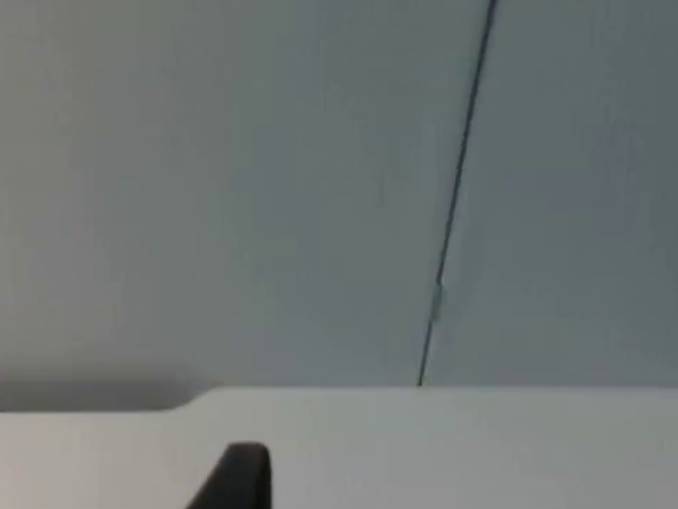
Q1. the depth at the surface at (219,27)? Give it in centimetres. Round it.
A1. 56cm

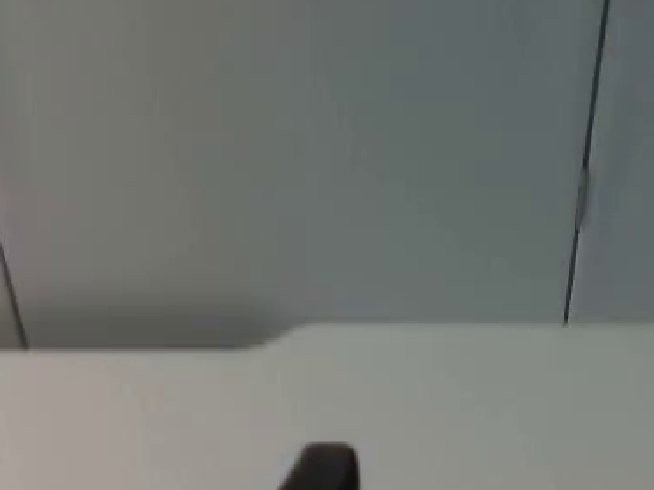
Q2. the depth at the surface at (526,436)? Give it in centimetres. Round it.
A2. 70cm

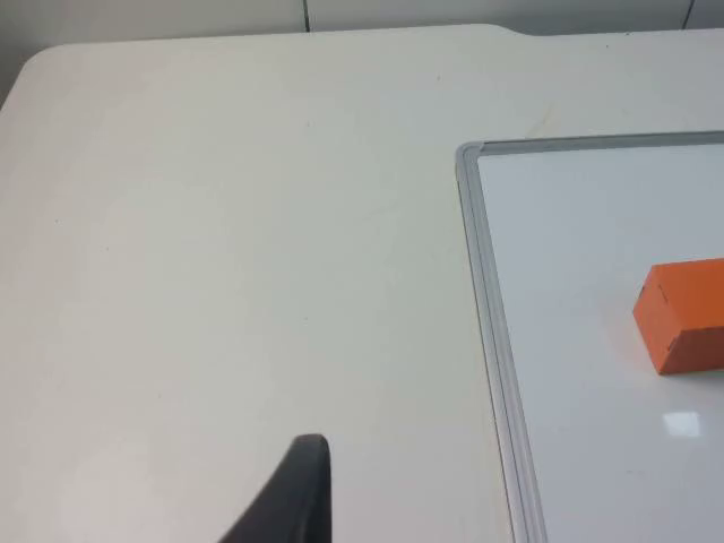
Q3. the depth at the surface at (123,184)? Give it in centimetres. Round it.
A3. 59cm

